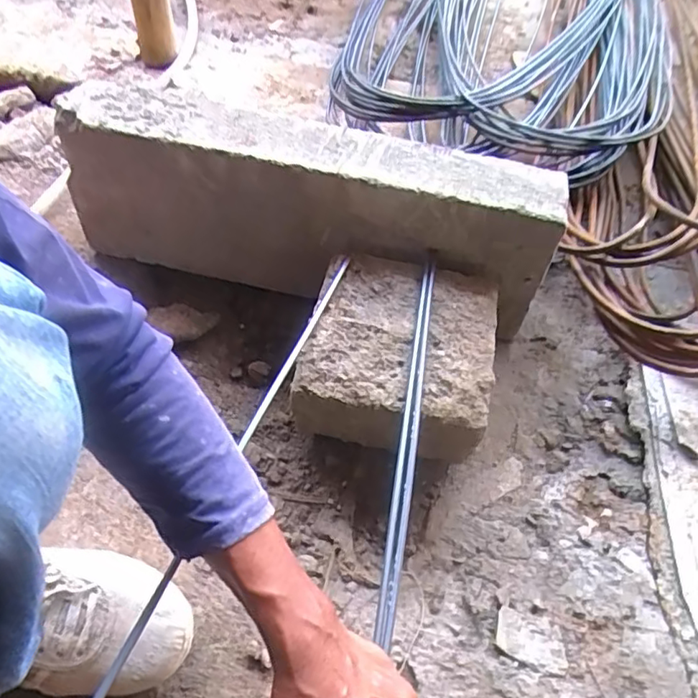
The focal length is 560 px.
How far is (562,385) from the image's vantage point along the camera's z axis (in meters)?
0.72

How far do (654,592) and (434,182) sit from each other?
472 mm

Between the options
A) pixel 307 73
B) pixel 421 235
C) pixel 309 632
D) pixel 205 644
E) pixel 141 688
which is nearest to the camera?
pixel 309 632

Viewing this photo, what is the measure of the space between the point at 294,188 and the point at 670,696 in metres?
0.61

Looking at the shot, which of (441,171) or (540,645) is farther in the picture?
(441,171)

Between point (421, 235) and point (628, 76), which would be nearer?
point (421, 235)

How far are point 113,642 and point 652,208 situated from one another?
74.2 centimetres

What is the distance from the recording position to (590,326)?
0.80m

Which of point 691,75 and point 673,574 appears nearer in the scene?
point 673,574

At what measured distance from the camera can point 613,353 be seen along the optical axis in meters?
0.74

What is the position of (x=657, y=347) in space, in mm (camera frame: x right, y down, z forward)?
(333, -1, 610)

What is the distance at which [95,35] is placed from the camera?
112.9 cm

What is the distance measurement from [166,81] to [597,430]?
0.90m

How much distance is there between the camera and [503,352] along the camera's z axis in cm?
74.7

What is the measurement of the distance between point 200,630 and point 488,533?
0.991 ft

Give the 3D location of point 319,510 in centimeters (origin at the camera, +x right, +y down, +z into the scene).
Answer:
(-3.2, 17.6, 61.4)

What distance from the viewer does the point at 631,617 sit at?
534 millimetres

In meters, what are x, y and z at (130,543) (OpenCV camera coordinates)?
(-0.209, 0.185, 0.539)

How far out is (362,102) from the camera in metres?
0.91

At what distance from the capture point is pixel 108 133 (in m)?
0.63

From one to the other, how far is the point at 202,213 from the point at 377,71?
77.0 centimetres

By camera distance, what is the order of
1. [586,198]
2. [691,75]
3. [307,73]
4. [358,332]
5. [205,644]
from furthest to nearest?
[691,75]
[307,73]
[586,198]
[358,332]
[205,644]

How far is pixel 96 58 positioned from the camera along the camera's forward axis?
3.453 feet
